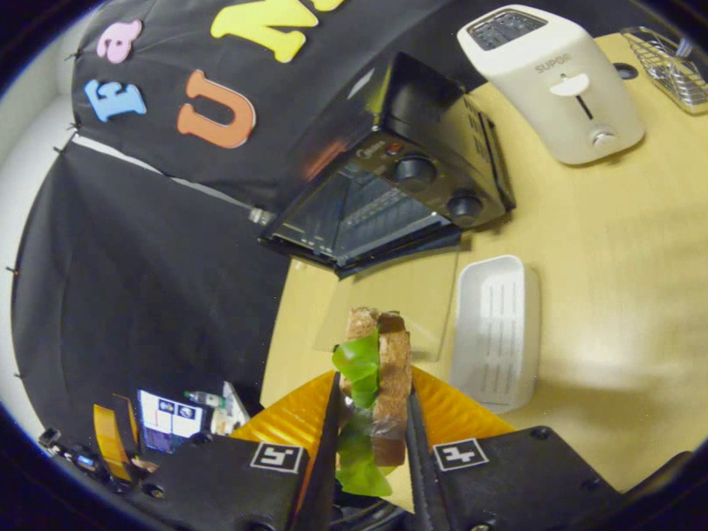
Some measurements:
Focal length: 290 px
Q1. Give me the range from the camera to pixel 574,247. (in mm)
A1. About 196 millimeters

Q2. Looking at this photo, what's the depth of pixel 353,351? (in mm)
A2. About 116 millimeters

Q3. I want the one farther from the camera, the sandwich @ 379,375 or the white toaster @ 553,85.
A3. The white toaster

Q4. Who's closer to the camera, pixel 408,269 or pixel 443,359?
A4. Pixel 443,359

